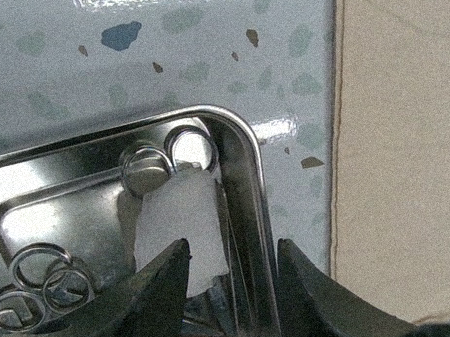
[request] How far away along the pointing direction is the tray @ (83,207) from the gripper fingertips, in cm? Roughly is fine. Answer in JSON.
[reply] {"value_cm": 4}
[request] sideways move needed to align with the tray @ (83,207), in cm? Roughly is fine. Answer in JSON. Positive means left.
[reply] {"left_cm": 8}
